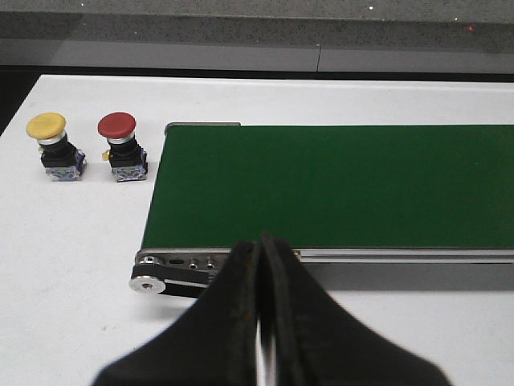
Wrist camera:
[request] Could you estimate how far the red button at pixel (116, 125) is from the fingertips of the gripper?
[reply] 33.9 centimetres.
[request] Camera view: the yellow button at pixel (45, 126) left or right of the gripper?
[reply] Left.
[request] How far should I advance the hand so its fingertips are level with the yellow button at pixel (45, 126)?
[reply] 30.4 centimetres.
